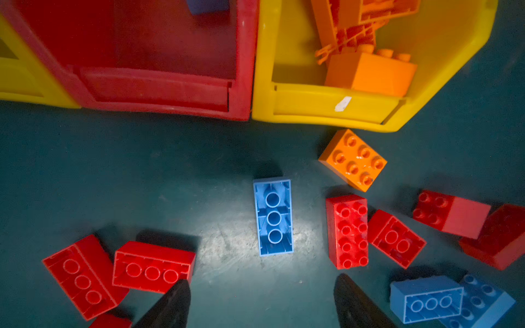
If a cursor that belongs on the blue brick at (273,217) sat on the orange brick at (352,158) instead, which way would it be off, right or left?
right
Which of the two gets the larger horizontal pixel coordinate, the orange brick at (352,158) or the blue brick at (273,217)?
the orange brick
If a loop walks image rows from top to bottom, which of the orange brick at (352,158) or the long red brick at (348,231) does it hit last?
the long red brick
